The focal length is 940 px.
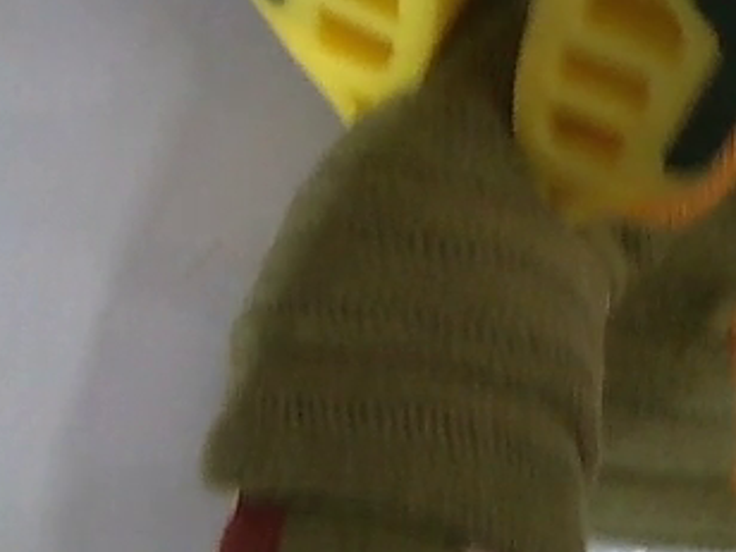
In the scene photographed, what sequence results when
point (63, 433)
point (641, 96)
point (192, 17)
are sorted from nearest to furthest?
point (641, 96)
point (63, 433)
point (192, 17)

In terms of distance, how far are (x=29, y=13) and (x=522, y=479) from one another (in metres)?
0.107

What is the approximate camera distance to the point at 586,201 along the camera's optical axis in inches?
4.51

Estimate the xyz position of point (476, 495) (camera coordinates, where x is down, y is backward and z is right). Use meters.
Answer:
(0.024, -0.101, 0.012)

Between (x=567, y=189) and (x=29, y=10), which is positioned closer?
(x=567, y=189)

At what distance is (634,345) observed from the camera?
0.474 feet

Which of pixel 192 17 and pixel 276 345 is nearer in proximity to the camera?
pixel 276 345

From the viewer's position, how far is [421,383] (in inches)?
4.17

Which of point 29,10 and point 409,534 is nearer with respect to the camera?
point 409,534

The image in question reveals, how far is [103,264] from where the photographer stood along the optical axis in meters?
0.148

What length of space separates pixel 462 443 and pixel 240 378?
0.028 meters

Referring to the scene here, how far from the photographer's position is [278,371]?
110mm

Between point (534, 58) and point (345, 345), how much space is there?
3.8 centimetres

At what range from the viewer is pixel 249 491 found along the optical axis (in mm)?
106

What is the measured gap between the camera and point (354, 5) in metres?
0.111

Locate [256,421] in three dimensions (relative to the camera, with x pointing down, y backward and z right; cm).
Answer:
(1.6, -10.8, -1.2)

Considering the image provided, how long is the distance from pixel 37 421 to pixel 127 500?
0.017m

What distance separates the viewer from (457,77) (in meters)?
0.115

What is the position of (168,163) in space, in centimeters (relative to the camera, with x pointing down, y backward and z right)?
(-1.7, -15.4, -3.1)

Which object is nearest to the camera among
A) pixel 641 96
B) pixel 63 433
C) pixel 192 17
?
pixel 641 96

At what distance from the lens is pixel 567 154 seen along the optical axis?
0.110 metres

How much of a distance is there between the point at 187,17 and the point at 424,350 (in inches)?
3.22

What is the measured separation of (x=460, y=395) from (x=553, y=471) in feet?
0.046
